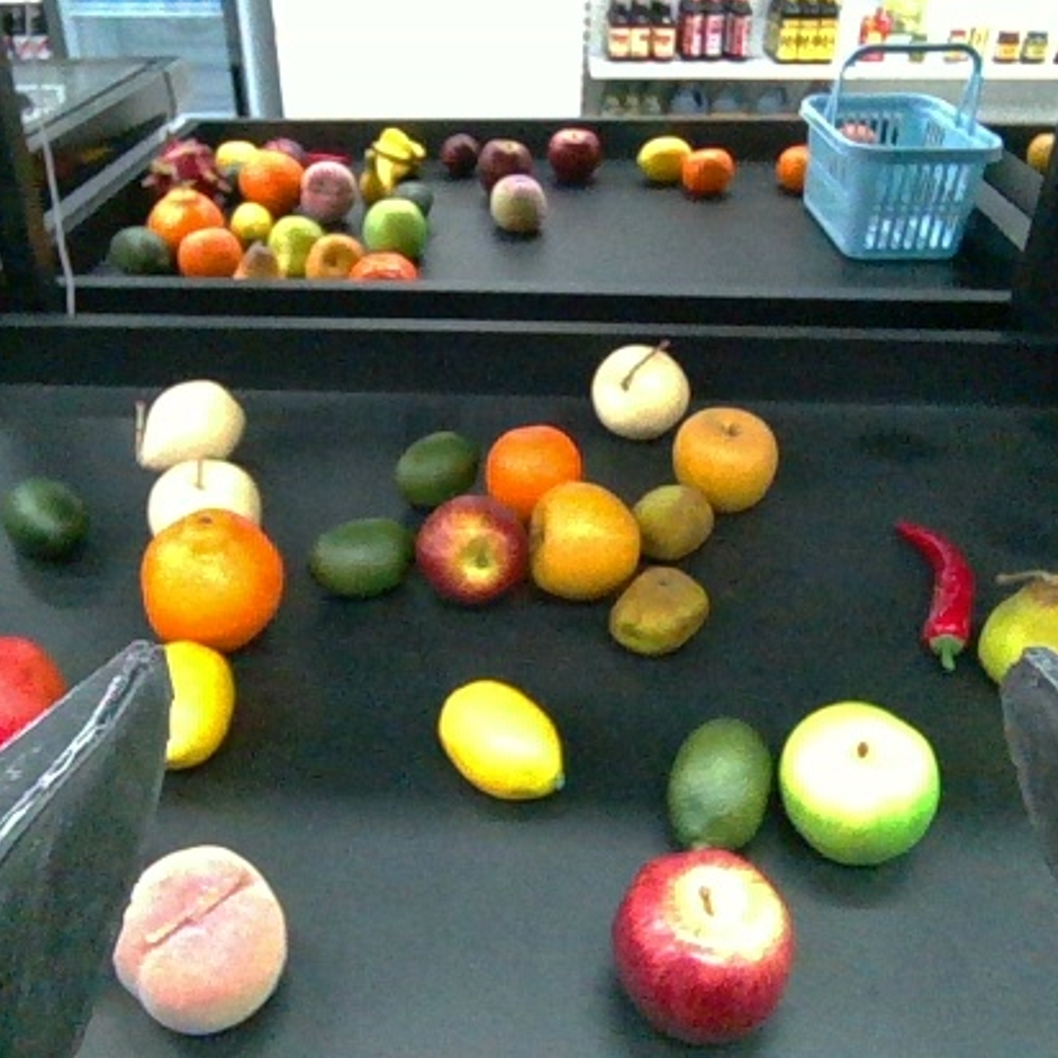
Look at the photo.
What's the lemon's width (centimeters)? Roughly is fine.
~6 centimeters

Give an estimate of the overall length of the lemon. (Unit: centimeters) Roughly is fine.
~9 centimeters

What distance is the green fruit from the camera at (centimeters)? Roughly is fine.
~57 centimeters

the depth at the lemon (centimeters)? Roughly is fine.
~60 centimeters

